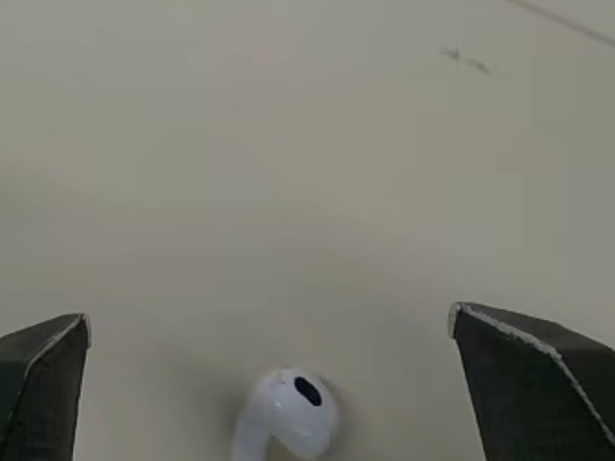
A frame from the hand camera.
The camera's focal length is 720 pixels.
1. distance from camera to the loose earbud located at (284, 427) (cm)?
12.6 centimeters.
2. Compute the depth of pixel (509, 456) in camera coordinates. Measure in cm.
8.7 centimeters.
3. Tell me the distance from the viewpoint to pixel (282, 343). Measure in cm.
14.0 centimeters.
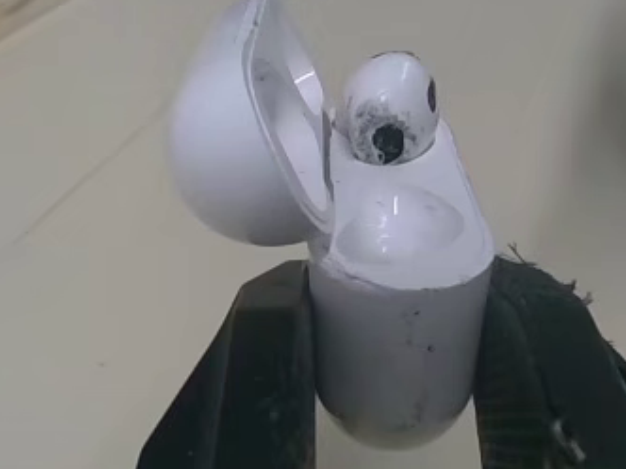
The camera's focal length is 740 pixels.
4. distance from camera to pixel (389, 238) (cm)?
7.6 centimeters.
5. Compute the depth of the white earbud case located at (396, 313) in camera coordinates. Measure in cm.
7.5 centimeters.
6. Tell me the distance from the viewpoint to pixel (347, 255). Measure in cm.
7.5 centimeters.
